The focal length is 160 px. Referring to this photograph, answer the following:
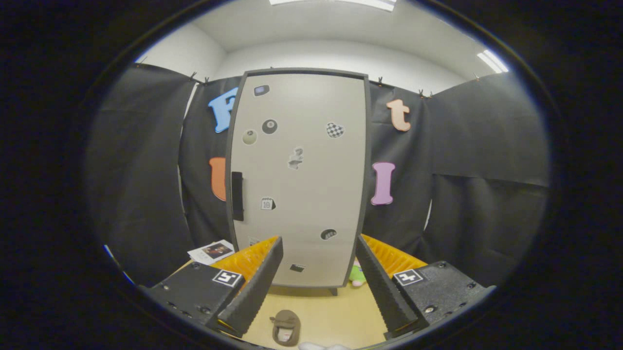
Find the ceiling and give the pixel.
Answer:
[340, 29]

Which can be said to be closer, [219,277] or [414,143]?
[219,277]

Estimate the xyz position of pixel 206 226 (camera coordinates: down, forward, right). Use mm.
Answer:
(364, 877, -767)

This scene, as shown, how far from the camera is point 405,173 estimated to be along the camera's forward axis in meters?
1.000

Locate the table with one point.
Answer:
[335,310]

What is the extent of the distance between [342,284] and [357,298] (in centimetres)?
16.4

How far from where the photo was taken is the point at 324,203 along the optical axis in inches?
16.46

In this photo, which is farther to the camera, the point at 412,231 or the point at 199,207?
the point at 412,231

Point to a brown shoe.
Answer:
(286, 327)

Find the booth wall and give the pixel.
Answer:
[467, 170]

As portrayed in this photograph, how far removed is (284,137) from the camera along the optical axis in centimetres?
39.2

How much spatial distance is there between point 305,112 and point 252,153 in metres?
0.187

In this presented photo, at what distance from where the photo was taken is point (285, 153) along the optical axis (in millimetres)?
397

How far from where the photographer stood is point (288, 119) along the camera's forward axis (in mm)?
388

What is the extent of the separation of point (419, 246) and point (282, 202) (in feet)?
4.237

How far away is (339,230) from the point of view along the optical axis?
432 mm

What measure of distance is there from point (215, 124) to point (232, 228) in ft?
2.966

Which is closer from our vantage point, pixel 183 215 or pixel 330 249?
pixel 330 249

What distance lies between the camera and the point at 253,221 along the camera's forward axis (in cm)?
41.3

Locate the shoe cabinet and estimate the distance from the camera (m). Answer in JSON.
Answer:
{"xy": [299, 177], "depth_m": 0.406}

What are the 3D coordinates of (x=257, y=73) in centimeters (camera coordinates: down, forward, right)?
(-39.8, 37.0, -18.9)

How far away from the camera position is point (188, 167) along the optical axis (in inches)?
33.00
